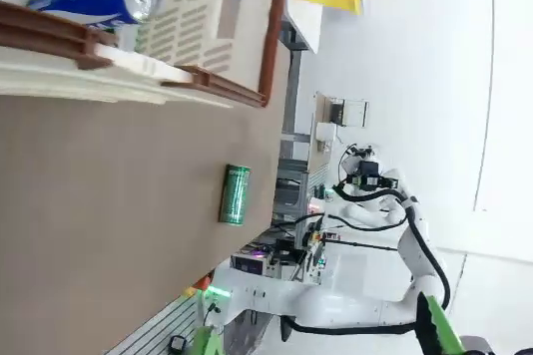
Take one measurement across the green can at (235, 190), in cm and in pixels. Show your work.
Physical size ≈ 13.0 cm
Edges: (230, 224), (239, 165)
Apparent size = √((239 − 230)² + (224 − 165)²) = 60 px
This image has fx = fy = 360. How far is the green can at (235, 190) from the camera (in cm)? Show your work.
Depth = focal length × physical size ÷ apparent size = 360 × 13.0 ÷ 60 = 78.0 cm
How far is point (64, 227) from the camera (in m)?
0.349
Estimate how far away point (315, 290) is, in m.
1.024
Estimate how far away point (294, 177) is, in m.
2.934
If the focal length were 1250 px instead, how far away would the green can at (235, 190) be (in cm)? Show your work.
Depth = focal length × physical size ÷ apparent size = 1250 × 13.0 ÷ 60 = 270.8 cm
